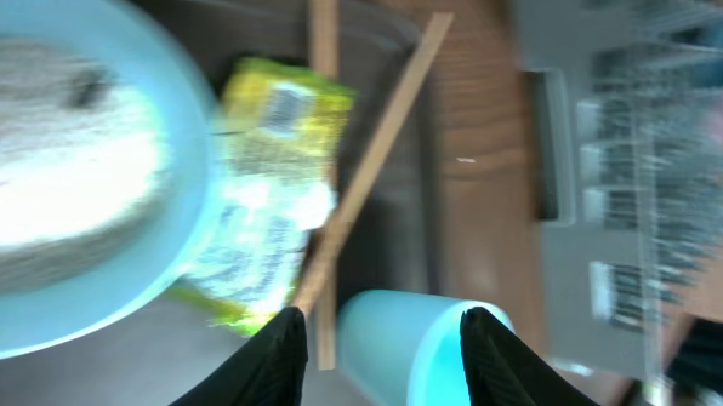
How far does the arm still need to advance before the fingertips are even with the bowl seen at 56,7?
7.9 centimetres
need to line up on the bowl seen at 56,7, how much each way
11.4 centimetres left; 6.9 centimetres up
